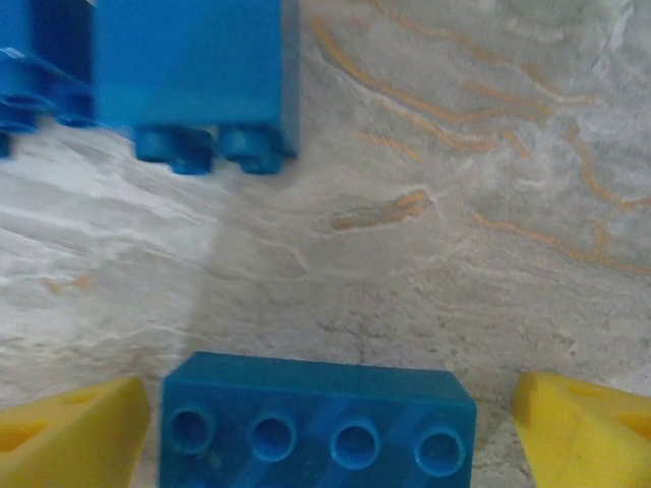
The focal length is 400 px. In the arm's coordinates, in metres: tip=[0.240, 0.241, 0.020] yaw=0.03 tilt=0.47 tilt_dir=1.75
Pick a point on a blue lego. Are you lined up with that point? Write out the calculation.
Blue lego: pixel (260, 422)
Spot straight below the gripper: (331, 394)
Error right in the picture ≈ -0.013 m
Error up in the picture ≈ 0.000 m
Picture right, in the arm's axes = (cos(yaw), sin(yaw)) = (cos(0.03), sin(0.03)) = (1.000, 0.030)
Picture up, in the arm's axes = (-sin(yaw), cos(yaw)) = (-0.030, 1.000)
Move = error right × picture right + error up × picture up = -0.013 × (1.000, 0.030) + 0.000 × (-0.030, 1.000) = (-0.013, 0.000) m
Goal = tip + move = (0.240, 0.241) + (-0.013, 0.000) = (0.227, 0.241) m
Length of the move = √((-0.013)² + 0.000²) = 0.013 m
Lined up (within 0.02 m)? 0.013 < 0.02, so yes
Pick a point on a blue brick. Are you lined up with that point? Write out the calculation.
Blue brick: pixel (46, 66)
Spot straight below the gripper: (331, 394)
Error right in the picture ≈ -0.050 m
Error up in the picture ≈ 0.069 m
Picture right, in the arm's axes = (cos(yaw), sin(yaw)) = (cos(0.03), sin(0.03)) = (1.000, 0.030)
Picture up, in the arm's axes = (-sin(yaw), cos(yaw)) = (-0.030, 1.000)
Move = error right × picture right + error up × picture up = -0.050 × (1.000, 0.030) + 0.069 × (-0.030, 1.000) = (-0.052, 0.068) m
Goal = tip + move = (0.240, 0.241) + (-0.052, 0.068) = (0.188, 0.309) m
Length of the move = √((-0.052)² + 0.068²) = 0.086 m
Lined up (within 0.02 m)? 0.086 ≥ 0.02, so no
